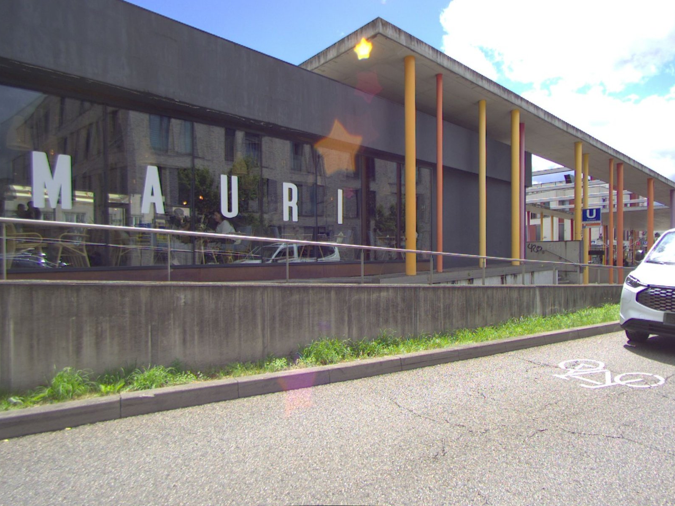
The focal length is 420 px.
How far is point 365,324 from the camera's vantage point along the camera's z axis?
19.2ft

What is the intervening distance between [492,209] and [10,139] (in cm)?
1460

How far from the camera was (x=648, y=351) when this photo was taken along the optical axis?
240 inches

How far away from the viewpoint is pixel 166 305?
4.44m

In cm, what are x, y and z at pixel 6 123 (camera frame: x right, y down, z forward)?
(-543, -204, 680)

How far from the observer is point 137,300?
14.1 feet

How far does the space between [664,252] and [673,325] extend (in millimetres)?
2451

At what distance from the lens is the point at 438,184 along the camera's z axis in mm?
12035

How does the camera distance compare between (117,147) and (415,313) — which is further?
(117,147)

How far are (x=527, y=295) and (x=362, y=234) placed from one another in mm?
5137

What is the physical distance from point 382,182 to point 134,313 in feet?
31.3

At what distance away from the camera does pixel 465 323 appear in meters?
7.17

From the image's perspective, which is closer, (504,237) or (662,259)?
(662,259)

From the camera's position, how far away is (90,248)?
35.5ft

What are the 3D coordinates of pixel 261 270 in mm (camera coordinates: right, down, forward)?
(-1678, 359, 9126)

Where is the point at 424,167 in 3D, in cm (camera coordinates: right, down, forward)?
(274, -258, 1307)

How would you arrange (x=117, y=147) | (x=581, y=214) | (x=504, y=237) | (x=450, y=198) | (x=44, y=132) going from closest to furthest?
(x=44, y=132) → (x=117, y=147) → (x=450, y=198) → (x=504, y=237) → (x=581, y=214)

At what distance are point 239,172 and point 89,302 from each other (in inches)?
244

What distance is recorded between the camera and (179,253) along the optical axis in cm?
838

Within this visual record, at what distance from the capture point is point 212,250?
889 cm

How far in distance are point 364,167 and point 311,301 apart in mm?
7607

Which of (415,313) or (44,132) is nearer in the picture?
(415,313)

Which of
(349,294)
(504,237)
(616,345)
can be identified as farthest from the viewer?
(504,237)
